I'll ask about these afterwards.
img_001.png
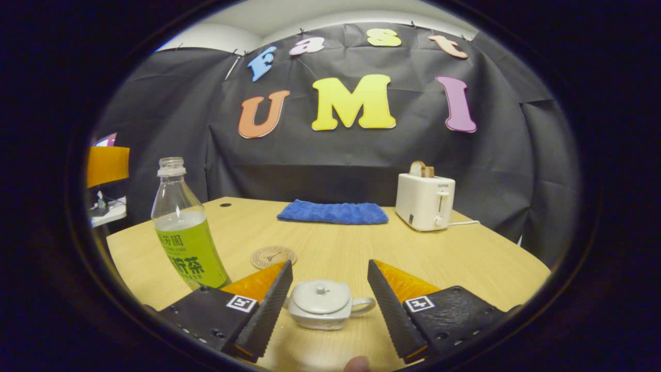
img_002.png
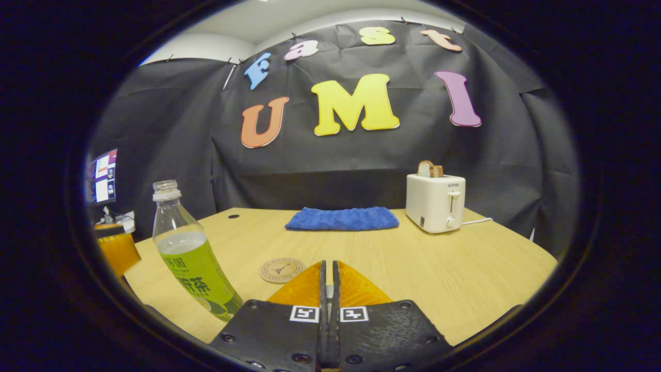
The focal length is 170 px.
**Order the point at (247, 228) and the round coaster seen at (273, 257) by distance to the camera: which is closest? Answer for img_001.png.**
the round coaster seen at (273, 257)

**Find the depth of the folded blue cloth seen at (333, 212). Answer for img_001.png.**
approximately 52.4 centimetres

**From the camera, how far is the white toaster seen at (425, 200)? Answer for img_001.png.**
approximately 37.5 centimetres

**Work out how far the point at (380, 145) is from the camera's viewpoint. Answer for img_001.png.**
approximately 59.1 centimetres

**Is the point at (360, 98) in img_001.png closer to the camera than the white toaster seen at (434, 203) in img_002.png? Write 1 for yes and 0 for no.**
0

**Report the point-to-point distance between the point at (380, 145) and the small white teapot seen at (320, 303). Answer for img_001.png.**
approximately 60.7 centimetres

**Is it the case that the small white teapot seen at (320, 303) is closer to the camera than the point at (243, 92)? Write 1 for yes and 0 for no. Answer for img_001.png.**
1

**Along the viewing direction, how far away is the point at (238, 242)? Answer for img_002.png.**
approximately 37.9 centimetres

